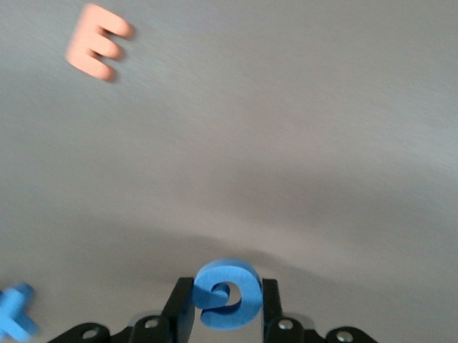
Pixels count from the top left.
Prompt: Does the round blue letter at pixel <225, 294> measure wider than 0.5 inches across? Reply YES or NO.
Response: YES

Prompt: distance from camera to the round blue letter at pixel <225, 294> (inches)? Tell me briefly.
Response: Somewhere near 5.9 inches.

